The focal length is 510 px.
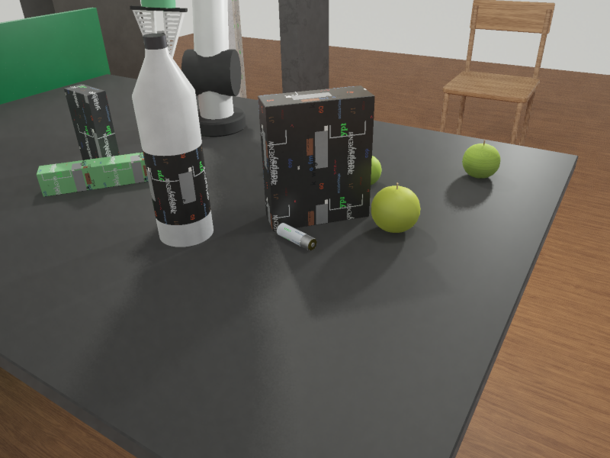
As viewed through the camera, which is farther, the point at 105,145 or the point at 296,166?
the point at 105,145

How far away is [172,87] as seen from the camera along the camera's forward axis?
699 millimetres

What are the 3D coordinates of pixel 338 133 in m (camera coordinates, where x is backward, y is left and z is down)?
(-0.790, -0.052, -0.147)

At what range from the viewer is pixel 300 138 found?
777 millimetres

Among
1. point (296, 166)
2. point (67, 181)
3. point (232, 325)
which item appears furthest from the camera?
point (67, 181)

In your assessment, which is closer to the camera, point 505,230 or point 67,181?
point 505,230

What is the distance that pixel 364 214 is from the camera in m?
0.877

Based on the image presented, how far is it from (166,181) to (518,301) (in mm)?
527

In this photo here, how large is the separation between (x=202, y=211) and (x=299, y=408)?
373 millimetres

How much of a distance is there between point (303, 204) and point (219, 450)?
432mm

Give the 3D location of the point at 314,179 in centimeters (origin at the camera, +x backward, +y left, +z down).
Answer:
(-81.9, -1.5, -7.8)

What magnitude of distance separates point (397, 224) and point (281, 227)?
7.20 inches

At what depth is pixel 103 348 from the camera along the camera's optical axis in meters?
0.622

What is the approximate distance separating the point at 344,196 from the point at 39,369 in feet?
1.642

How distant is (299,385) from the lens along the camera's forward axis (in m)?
0.565

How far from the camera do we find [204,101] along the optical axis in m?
1.215

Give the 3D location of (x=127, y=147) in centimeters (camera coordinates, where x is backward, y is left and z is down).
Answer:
(-118.2, 40.8, -18.7)

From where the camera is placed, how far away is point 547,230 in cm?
83.5

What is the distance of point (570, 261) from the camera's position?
7.042 ft

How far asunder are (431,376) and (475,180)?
53.0 cm

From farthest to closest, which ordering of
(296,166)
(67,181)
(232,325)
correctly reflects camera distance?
(67,181) → (296,166) → (232,325)

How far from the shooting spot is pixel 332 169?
2.686 ft

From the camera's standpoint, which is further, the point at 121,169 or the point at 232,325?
the point at 121,169
